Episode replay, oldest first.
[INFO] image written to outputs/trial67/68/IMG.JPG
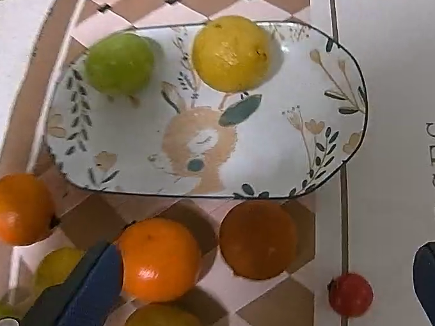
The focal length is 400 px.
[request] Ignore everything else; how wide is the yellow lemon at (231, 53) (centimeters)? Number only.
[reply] 6.3
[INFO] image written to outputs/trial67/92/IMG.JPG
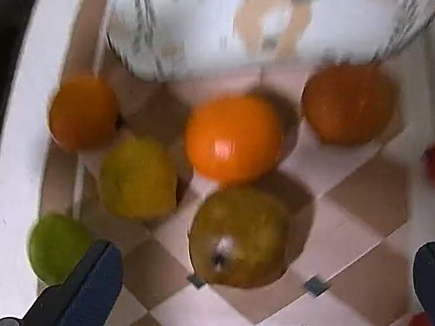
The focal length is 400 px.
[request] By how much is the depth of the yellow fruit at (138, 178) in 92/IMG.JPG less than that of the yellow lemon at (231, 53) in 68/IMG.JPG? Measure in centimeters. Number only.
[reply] 3.7
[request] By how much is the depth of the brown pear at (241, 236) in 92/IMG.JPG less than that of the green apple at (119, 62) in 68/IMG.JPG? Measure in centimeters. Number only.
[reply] 9.5
